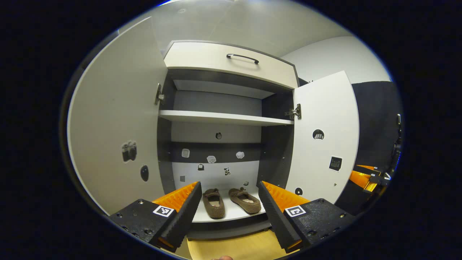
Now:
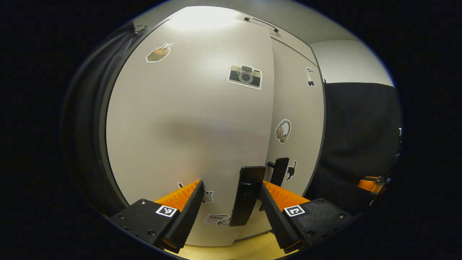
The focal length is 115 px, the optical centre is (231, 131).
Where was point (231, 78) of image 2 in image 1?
[217, 138]
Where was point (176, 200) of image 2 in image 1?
on the gripper
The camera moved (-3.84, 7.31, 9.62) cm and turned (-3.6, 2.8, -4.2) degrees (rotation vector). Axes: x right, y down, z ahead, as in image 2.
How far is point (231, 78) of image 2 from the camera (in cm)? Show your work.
Match in image 1: (217, 138)
Lens distortion: too large to triangulate
Depth by eye ≈ 12.9 cm
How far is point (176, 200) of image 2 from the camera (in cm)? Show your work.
Match in image 1: it moves with the camera, so can't triangulate
Depth by eye ≈ 8.1 cm
